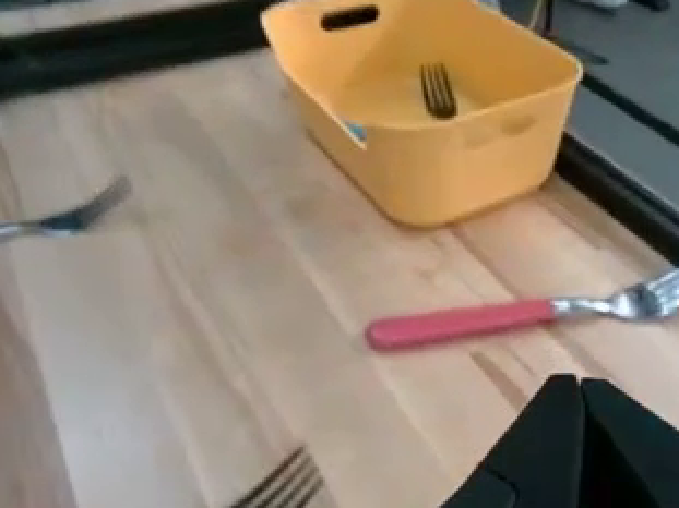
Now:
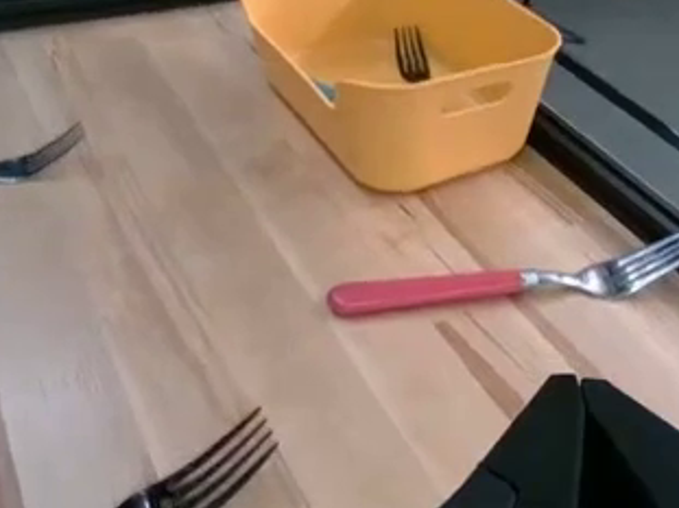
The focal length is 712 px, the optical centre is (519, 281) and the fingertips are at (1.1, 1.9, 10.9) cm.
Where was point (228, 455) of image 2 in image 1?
[277, 491]
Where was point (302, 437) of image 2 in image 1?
[346, 471]
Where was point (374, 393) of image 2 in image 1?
[414, 426]
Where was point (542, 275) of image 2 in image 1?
[573, 302]
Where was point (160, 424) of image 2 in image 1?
[211, 462]
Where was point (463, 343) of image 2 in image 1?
[499, 373]
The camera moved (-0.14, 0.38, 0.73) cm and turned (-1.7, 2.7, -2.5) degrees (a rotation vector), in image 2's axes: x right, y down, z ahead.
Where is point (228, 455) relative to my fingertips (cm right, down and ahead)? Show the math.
Match in image 1: (277, 491)
Lens distortion: small
With the camera's turn undone = (277, 491) rotated by (1.7, -2.7, 2.5) degrees = (232, 460)
Parallax in y = 460 - 455 = 5 px, too small to triangulate
Depth ~ 28.1 cm
Right of the camera = (x - centre x) * depth / focal length = (228 - 519) * 28.1 / 712 = -11.5 cm
Down from the camera = (y - centre y) * depth / focal length = (455 - 281) * 28.1 / 712 = 6.9 cm
Offset = (right, down, depth) - fingertips = (-11.5, 6.9, 28.1) - (1.1, 1.9, 10.9) = (-12.6, 5.0, 17.2) cm
Would closing now pinch that exact spot? no
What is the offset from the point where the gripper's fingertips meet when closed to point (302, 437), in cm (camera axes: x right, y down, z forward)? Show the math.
Match in image 1: (346, 471)
Lens distortion: small
With the camera's turn undone = (346, 471) rotated by (1.7, -2.7, 2.5) degrees = (304, 442)
Parallax in y = 442 - 437 = 5 px, too small to triangulate
Depth ~ 29.5 cm
Right of the camera = (x - centre x) * depth / focal length = (302 - 519) * 29.5 / 712 = -9.0 cm
Down from the camera = (y - centre y) * depth / focal length = (437 - 281) * 29.5 / 712 = 6.5 cm
Offset = (right, down, depth) - fingertips = (-9.0, 6.5, 29.5) - (1.1, 1.9, 10.9) = (-10.1, 4.6, 18.6) cm
Would closing now pinch that exact spot? no
